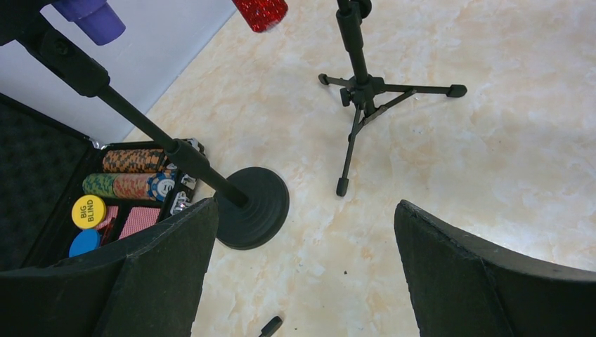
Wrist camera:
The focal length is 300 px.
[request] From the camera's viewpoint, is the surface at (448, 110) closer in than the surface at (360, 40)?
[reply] no
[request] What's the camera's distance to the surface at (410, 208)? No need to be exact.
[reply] roughly 129 millimetres
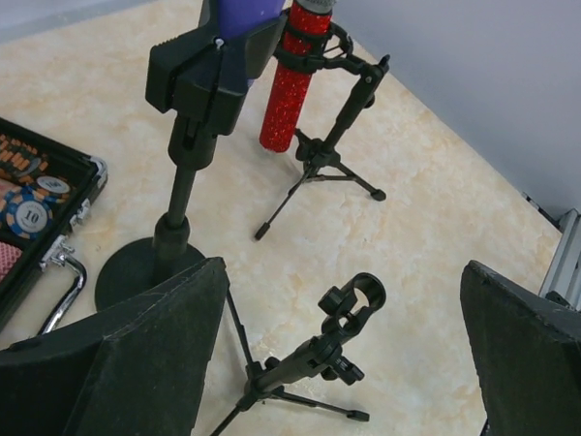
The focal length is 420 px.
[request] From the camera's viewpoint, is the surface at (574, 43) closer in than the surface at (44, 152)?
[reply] no
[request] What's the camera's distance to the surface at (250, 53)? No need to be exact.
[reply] roughly 199 millimetres
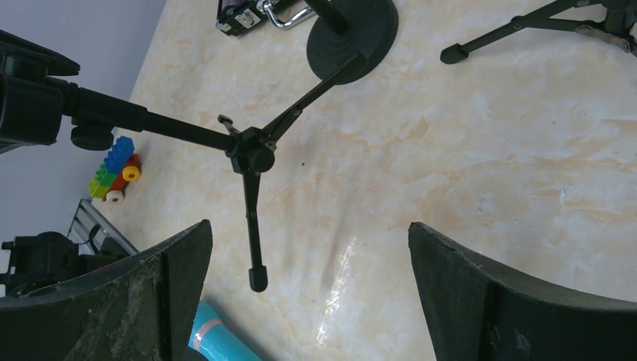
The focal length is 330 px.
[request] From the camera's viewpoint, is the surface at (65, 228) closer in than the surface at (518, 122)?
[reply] no
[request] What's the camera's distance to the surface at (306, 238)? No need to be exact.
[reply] roughly 337 millimetres
